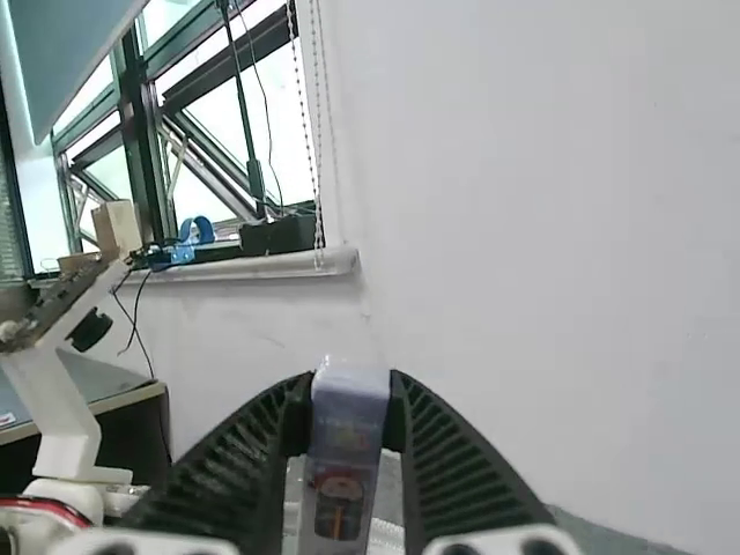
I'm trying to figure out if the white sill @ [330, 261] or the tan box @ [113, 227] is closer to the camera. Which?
The white sill is nearer.
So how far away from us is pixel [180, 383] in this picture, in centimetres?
About 133.8 cm from the camera.
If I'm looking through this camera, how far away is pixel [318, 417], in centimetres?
The camera is 11.9 cm from pixel [318, 417].
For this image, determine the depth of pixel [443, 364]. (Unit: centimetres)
I'd estimate 65.4 cm.
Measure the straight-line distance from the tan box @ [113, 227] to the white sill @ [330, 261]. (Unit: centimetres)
Roughly 118.5 cm in a straight line.
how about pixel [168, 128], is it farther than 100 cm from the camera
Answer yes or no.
yes
